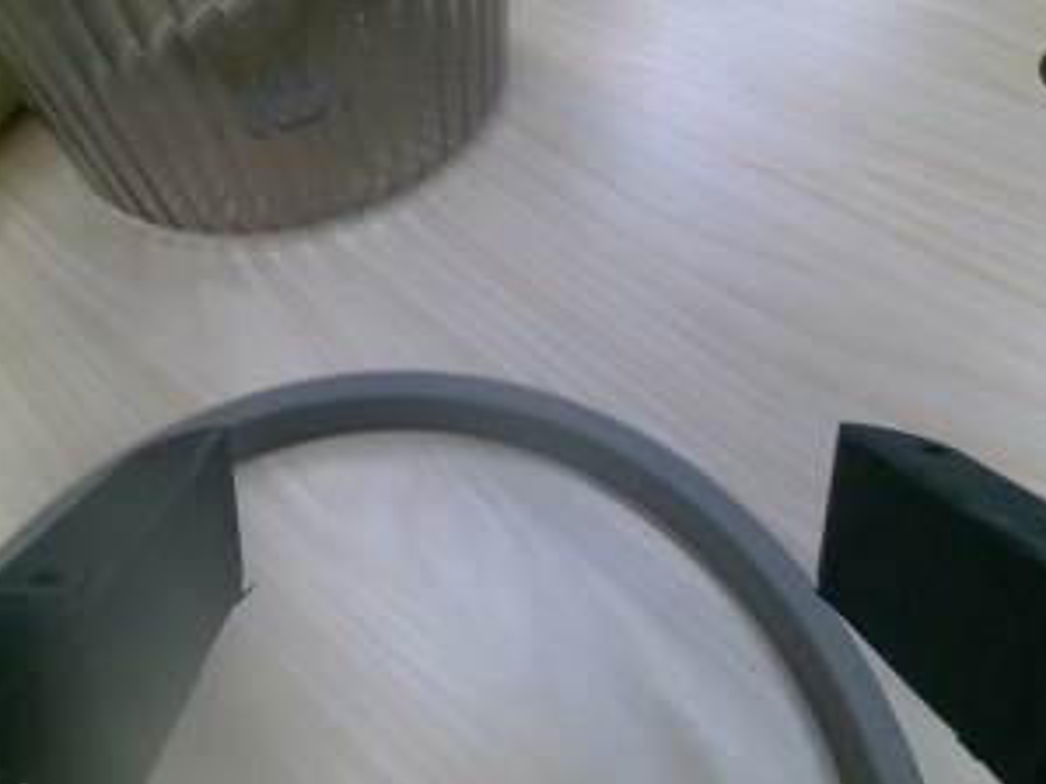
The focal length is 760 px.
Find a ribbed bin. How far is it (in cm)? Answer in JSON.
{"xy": [246, 113], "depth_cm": 21.3}
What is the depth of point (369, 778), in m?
0.155
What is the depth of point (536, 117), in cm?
27.1
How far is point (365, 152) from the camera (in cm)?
23.4
